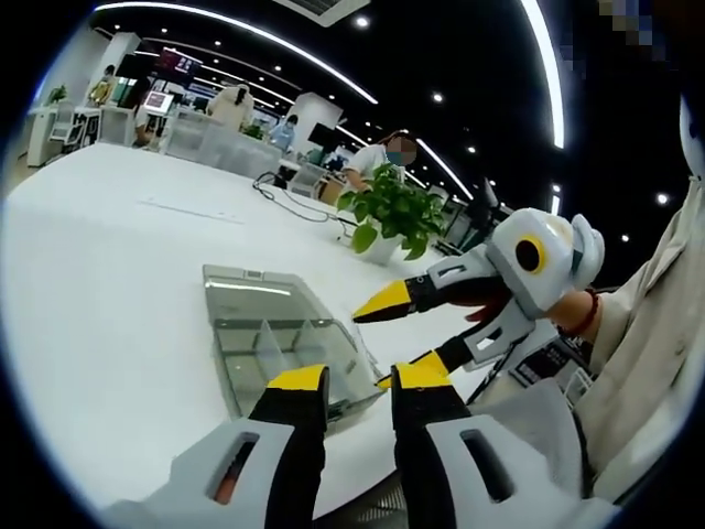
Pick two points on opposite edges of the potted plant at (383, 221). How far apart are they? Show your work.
True size ≈ 27.2 cm
Endpoints: (358, 252), (413, 187)
Size in pixels = √((413 − 358)² + (252 − 187)²) = 85 px
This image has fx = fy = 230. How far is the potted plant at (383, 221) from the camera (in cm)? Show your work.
Depth = focal length × true size ÷ size in pixels = 230 × 27.2 ÷ 85 = 73.6 cm
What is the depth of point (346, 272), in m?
0.584
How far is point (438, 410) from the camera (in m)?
0.065
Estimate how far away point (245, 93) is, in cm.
165.2
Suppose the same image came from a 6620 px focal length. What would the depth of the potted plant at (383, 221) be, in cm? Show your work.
Depth = focal length × true size ÷ size in pixels = 6620 × 27.2 ÷ 85 = 2118.4 cm
